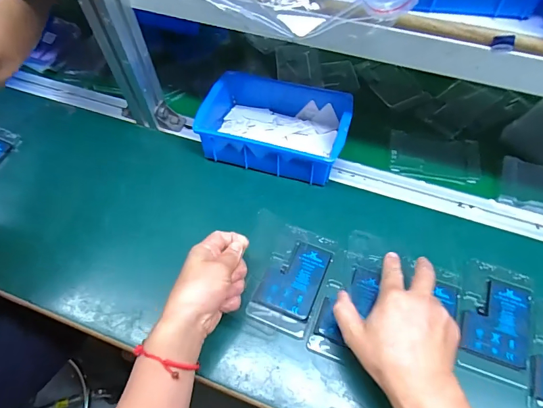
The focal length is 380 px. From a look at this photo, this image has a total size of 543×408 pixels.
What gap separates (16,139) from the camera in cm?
58.0

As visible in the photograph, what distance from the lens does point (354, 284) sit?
44.7 cm

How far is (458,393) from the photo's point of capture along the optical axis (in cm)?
31.2

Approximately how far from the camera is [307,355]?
41.6 centimetres

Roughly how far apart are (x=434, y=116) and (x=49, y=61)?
25.61 inches

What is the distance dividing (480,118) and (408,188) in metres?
0.178

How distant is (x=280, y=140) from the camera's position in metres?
0.541

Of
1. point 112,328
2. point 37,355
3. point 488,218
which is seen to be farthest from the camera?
point 37,355

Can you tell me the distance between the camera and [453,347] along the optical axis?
0.333m

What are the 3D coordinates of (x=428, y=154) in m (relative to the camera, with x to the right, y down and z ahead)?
(0.230, -0.072, 0.553)

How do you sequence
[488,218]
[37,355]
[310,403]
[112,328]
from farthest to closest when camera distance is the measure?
[37,355] → [488,218] → [112,328] → [310,403]

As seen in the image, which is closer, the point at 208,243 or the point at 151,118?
the point at 208,243

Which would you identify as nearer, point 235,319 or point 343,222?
point 235,319

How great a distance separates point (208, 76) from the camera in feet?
2.194

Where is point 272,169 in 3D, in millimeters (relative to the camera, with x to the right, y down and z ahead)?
(1, -48, 526)

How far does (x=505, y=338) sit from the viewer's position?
413 mm

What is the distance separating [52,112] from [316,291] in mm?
504

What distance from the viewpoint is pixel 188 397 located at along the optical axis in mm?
363

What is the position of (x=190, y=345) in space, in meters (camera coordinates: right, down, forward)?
(-0.077, 0.135, 0.360)

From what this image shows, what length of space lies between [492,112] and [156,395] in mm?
598

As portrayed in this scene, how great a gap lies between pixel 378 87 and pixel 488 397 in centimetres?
46.2

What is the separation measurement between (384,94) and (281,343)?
426mm

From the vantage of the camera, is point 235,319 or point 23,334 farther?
point 23,334
